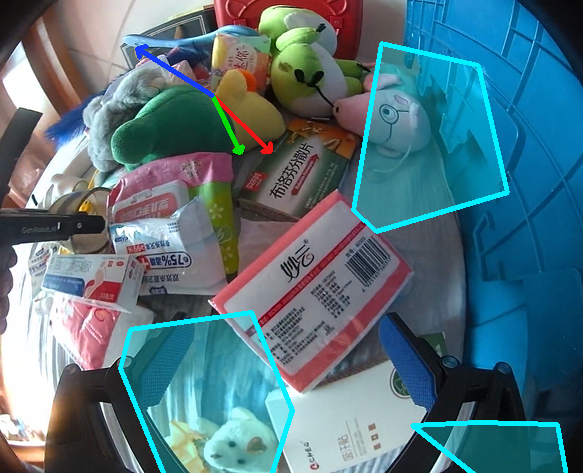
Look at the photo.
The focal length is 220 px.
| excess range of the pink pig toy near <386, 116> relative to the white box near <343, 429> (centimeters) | 9.0 |
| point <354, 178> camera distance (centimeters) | 23.3 |
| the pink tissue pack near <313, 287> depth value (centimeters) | 13.3 |
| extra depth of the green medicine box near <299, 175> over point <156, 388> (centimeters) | 15.2 |
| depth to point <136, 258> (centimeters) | 15.1 |
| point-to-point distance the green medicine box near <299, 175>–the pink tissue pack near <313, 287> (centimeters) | 12.7 |
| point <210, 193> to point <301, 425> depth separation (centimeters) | 4.8 |
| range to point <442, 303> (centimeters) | 17.3 |
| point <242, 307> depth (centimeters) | 12.9 |
